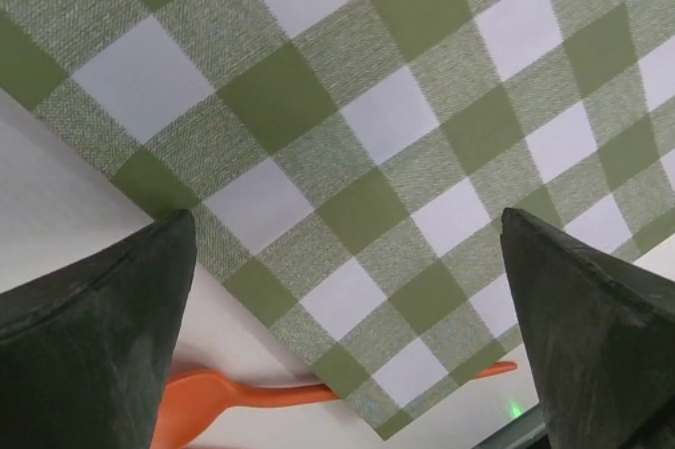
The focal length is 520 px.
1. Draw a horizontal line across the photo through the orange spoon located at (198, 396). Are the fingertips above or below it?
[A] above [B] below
[A]
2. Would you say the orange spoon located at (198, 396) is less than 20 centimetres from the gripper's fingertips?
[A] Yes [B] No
[A]
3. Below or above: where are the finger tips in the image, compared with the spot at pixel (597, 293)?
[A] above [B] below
[A]
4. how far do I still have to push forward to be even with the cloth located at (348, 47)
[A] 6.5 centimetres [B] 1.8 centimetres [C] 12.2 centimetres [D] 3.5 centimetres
[D]
